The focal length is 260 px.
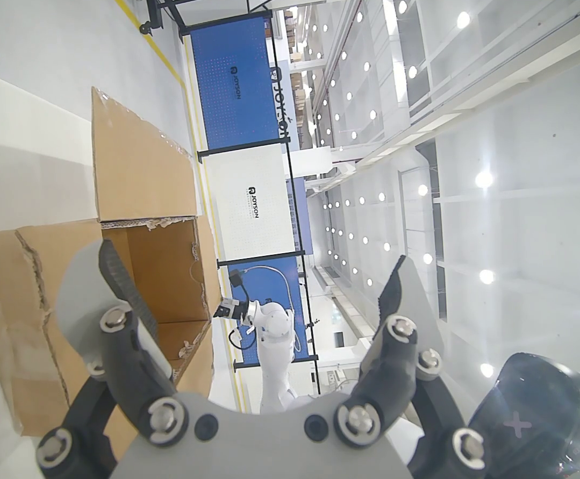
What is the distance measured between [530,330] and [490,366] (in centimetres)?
90.9

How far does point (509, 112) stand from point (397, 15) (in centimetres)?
273.5

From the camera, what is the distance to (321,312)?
6.456 meters

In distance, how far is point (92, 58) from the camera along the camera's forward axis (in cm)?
133.6

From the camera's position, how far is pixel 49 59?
1.024m

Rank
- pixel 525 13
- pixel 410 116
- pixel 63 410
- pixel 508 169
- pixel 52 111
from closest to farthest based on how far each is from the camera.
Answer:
pixel 63 410 < pixel 52 111 < pixel 525 13 < pixel 508 169 < pixel 410 116

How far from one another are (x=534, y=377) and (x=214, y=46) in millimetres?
3913

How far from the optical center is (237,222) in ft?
10.586

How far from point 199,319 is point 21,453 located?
335mm

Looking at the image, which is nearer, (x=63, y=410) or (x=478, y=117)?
(x=63, y=410)

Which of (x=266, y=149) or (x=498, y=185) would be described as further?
(x=498, y=185)

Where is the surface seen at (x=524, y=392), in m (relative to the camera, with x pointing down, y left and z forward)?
(0.252, -0.388, 0.419)

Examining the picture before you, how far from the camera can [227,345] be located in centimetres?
343.8

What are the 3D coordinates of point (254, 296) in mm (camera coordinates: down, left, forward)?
(751, 467, 3352)

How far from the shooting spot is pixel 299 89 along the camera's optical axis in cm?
674.1

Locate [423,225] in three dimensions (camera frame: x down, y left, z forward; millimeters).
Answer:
(-266, -2549, 5136)

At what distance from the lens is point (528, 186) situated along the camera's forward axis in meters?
3.375

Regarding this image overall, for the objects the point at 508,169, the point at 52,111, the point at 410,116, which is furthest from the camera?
the point at 410,116

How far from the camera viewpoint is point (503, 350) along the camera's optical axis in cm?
383.0

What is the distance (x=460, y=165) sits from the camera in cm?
428.7

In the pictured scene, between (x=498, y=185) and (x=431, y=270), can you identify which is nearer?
(x=498, y=185)

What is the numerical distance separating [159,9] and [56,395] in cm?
299.2

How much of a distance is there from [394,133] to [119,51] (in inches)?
187.67
